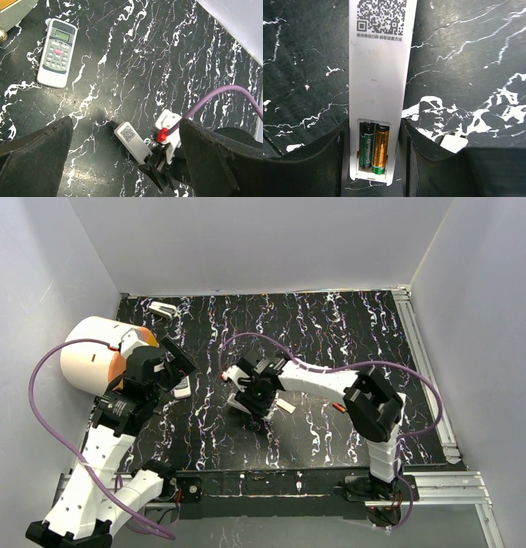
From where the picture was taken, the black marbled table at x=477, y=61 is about 0.148m away.
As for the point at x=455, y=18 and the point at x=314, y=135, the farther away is the point at x=314, y=135.
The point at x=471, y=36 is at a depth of 0.139m.
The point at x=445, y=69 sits 0.153m from the camera.
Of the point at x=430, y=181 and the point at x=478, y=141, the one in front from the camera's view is the point at x=430, y=181.
